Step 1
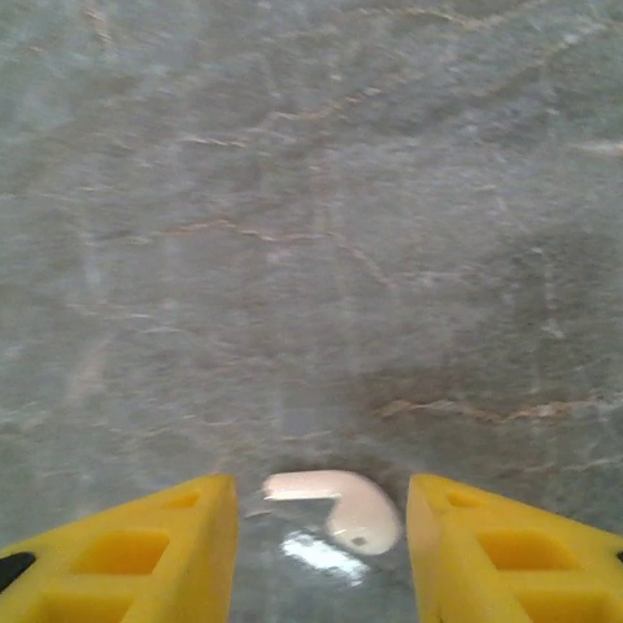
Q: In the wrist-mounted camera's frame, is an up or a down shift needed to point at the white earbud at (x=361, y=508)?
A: down
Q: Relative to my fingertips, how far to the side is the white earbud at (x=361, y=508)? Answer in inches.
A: 0.4 inches right
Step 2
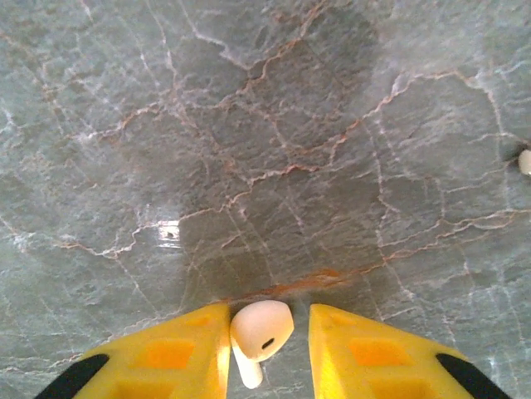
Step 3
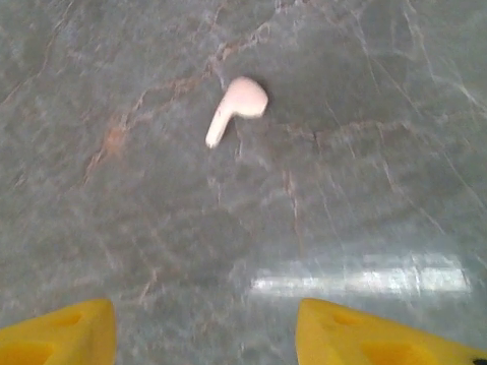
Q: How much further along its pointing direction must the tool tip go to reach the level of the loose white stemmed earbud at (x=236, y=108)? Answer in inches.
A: approx. 3.2 inches
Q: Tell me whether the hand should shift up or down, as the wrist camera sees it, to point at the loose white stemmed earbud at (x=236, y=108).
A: up
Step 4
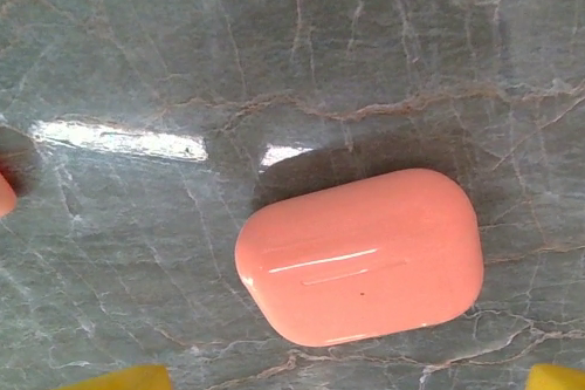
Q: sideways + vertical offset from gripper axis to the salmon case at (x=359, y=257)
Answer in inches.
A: 0.1 inches right / 0.7 inches up
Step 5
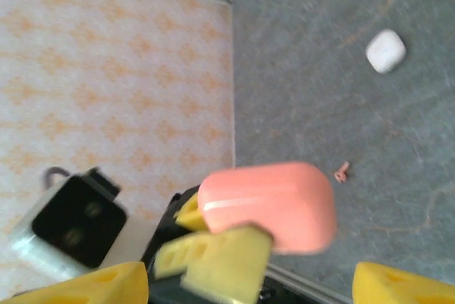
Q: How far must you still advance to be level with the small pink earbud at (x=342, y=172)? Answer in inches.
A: approx. 13.5 inches
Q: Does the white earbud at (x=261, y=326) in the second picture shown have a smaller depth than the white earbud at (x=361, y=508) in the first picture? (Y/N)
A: Y
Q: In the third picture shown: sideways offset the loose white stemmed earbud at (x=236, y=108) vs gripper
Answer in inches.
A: 0.5 inches right
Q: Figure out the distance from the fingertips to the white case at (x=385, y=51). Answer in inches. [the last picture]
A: approx. 15.0 inches
